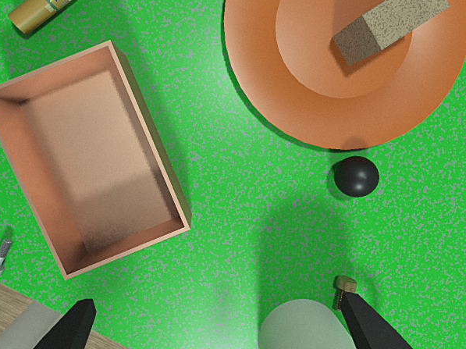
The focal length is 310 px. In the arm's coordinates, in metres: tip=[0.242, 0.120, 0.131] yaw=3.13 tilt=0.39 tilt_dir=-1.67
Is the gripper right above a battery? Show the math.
Battery: pixel (46, 1)
Where the gripper would land: (208, 197)
Error right in the image ≈ -0.139 m
Error up in the image ≈ 0.182 m
Image right, in the arm's axes = (cos(yaw), sin(yaw)) = (cos(3.13), sin(3.13)) = (-1.000, 0.012)
Image up, in the arm's axes = (-sin(yaw), cos(yaw)) = (-0.012, -1.000)
Move = error right * image right + error up * image up = -0.139 * (-1.000, 0.012) + 0.182 * (-0.012, -1.000) = (0.137, -0.184) m
Goal = tip + move = (0.242, 0.120) + (0.137, -0.184) = (0.379, -0.064) m
Length of the move = sqrt(0.137^2 + (-0.184)^2) = 0.229 m
Lined up (within 0.02 m)? 0.229 >= 0.02, so no
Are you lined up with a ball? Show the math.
Ball: pixel (356, 176)
Where the gripper would land: (208, 197)
Error right in the image ≈ 0.133 m
Error up in the image ≈ 0.024 m
Image right, in the arm's axes = (cos(yaw), sin(yaw)) = (cos(3.13), sin(3.13)) = (-1.000, 0.012)
Image up, in the arm's axes = (-sin(yaw), cos(yaw)) = (-0.012, -1.000)
Move = error right * image right + error up * image up = 0.133 * (-1.000, 0.012) + 0.024 * (-0.012, -1.000) = (-0.133, -0.022) m
Goal = tip + move = (0.242, 0.120) + (-0.133, -0.022) = (0.109, 0.098) m
Length of the move = sqrt((-0.133)^2 + (-0.022)^2) = 0.135 m
Lined up (within 0.02 m)? 0.135 >= 0.02, so no
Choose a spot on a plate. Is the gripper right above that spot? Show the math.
Plate: pixel (315, 72)
Where the gripper would land: (208, 197)
Error right in the image ≈ 0.108 m
Error up in the image ≈ 0.123 m
Image right, in the arm's axes = (cos(yaw), sin(yaw)) = (cos(3.13), sin(3.13)) = (-1.000, 0.012)
Image up, in the arm's axes = (-sin(yaw), cos(yaw)) = (-0.012, -1.000)
Move = error right * image right + error up * image up = 0.108 * (-1.000, 0.012) + 0.123 * (-0.012, -1.000) = (-0.109, -0.122) m
Goal = tip + move = (0.242, 0.120) + (-0.109, -0.122) = (0.133, -0.002) m
Length of the move = sqrt((-0.109)^2 + (-0.122)^2) = 0.164 m
Lined up (within 0.02 m)? 0.164 >= 0.02, so no
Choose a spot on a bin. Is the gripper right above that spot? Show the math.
Bin: pixel (88, 158)
Where the gripper would land: (208, 197)
Error right in the image ≈ -0.116 m
Error up in the image ≈ 0.044 m
Image right, in the arm's axes = (cos(yaw), sin(yaw)) = (cos(3.13), sin(3.13)) = (-1.000, 0.012)
Image up, in the arm's axes = (-sin(yaw), cos(yaw)) = (-0.012, -1.000)
Move = error right * image right + error up * image up = -0.116 * (-1.000, 0.012) + 0.044 * (-0.012, -1.000) = (0.115, -0.045) m
Goal = tip + move = (0.242, 0.120) + (0.115, -0.045) = (0.357, 0.075) m
Length of the move = sqrt(0.115^2 + (-0.045)^2) = 0.123 m
Lined up (within 0.02 m)? 0.123 >= 0.02, so no
